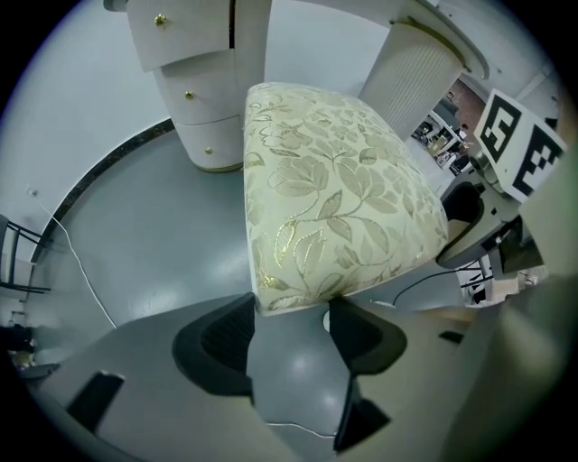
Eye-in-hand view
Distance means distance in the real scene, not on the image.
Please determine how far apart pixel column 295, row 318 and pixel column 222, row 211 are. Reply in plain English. The real-world distance between pixel column 295, row 318 and pixel column 222, row 211 is approximately 0.483 m.
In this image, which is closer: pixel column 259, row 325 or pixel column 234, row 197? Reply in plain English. Comparing pixel column 259, row 325 and pixel column 234, row 197, the smaller distance from the camera belongs to pixel column 259, row 325.
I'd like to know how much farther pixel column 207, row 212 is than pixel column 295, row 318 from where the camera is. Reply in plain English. The difference in camera distance, pixel column 207, row 212 minus pixel column 295, row 318, is 0.082 m.
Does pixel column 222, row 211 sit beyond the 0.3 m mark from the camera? yep
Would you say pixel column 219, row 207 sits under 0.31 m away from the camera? nope
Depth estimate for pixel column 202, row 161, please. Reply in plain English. From where the picture was taken, pixel column 202, row 161 is about 0.500 m away.
